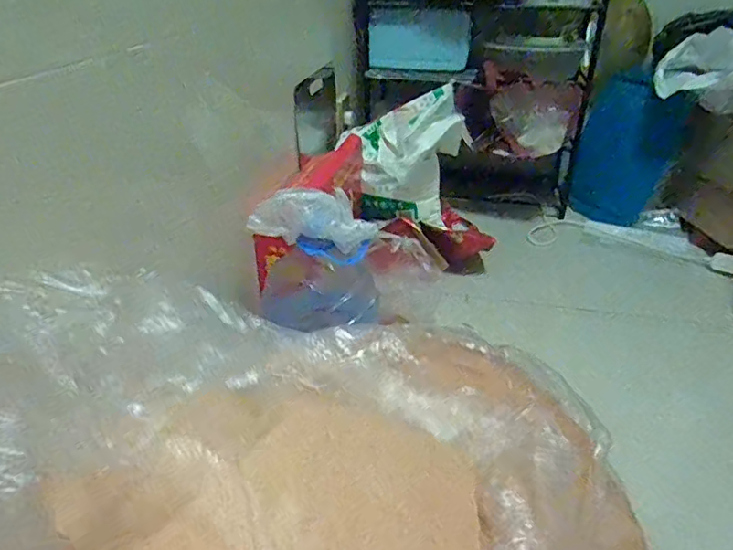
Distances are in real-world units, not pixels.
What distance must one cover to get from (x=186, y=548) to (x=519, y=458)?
26.3 centimetres

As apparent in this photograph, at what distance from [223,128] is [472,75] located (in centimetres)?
69.8

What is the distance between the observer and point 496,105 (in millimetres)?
1471

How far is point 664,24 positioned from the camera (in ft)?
4.61

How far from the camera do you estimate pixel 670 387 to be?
3.809ft

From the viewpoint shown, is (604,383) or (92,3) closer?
(92,3)

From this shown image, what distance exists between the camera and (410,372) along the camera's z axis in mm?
644

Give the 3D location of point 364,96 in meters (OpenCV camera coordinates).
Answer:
(-0.007, -0.521, 1.535)

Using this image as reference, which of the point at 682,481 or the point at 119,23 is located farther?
the point at 119,23

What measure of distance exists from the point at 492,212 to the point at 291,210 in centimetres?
100.1

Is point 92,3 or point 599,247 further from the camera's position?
point 599,247

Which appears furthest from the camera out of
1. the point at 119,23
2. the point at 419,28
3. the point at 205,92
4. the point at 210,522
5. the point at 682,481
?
the point at 419,28

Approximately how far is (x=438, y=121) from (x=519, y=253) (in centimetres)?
66.4

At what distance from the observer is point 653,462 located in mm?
1166

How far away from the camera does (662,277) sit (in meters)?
1.42

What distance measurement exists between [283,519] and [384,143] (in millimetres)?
964

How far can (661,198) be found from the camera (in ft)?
5.09

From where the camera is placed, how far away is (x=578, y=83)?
150.9 cm

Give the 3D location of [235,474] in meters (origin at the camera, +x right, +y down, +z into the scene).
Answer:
(-0.096, 0.147, 0.386)

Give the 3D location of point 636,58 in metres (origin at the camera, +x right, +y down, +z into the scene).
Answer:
(0.701, -0.561, 1.365)

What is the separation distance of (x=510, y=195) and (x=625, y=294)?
0.43 metres

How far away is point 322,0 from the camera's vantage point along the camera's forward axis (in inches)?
53.25

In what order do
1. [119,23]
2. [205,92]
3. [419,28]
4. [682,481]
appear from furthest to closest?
[419,28] → [205,92] → [119,23] → [682,481]
